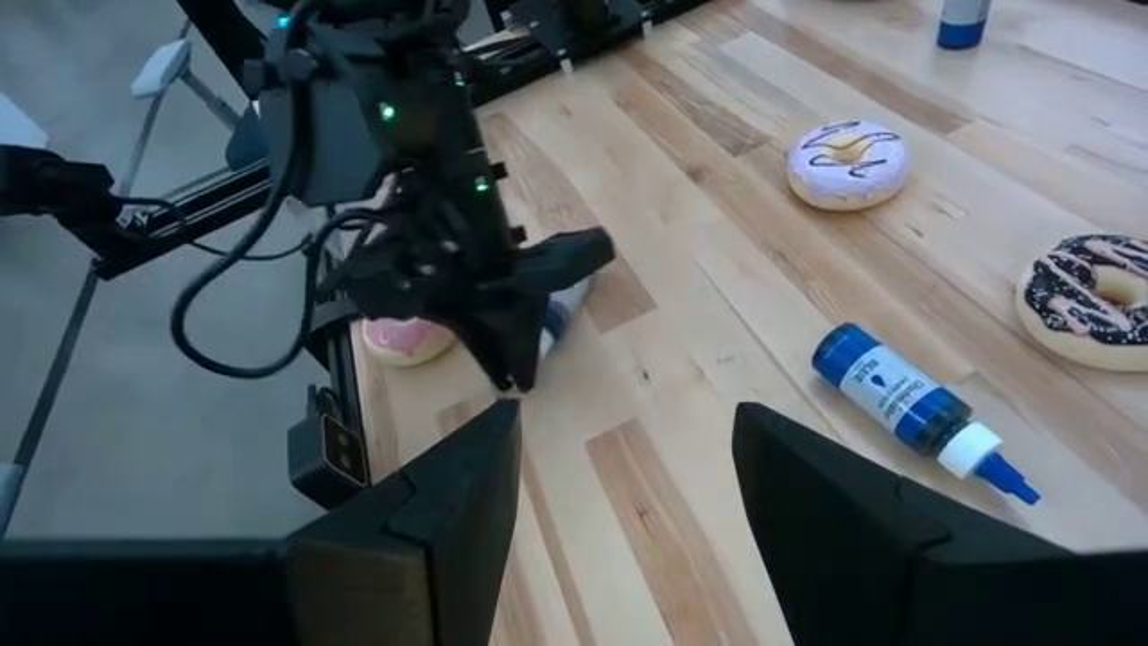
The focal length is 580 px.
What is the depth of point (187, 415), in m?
1.871
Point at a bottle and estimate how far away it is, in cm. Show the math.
Location: (887, 386)
Opposite edges: (911, 446), (950, 392)
Size in pixels = sqrt((950 - 911)^2 + (446 - 392)^2) = 67 px
Physical size ≈ 3.3 cm
Distance from the camera = focal length * physical size / size in pixels = 580 * 3.3 / 67 = 28.6 cm
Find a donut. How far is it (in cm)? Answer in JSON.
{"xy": [1082, 288], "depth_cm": 31.1}
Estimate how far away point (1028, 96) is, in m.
0.456
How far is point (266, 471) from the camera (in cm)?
162.2
